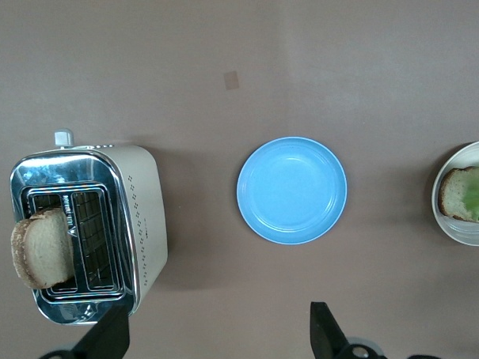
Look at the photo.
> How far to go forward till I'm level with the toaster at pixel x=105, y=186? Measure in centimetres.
23.6 cm
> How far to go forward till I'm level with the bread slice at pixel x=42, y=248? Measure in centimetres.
22.2 cm
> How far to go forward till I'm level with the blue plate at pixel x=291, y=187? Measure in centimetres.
40.9 cm
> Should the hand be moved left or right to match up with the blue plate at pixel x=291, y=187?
right
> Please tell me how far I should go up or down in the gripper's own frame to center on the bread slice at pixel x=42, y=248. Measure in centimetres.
down 2.8 cm
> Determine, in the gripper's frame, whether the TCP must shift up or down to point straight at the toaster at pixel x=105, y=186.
up
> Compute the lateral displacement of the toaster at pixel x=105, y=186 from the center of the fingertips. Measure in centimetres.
left 16.5 cm
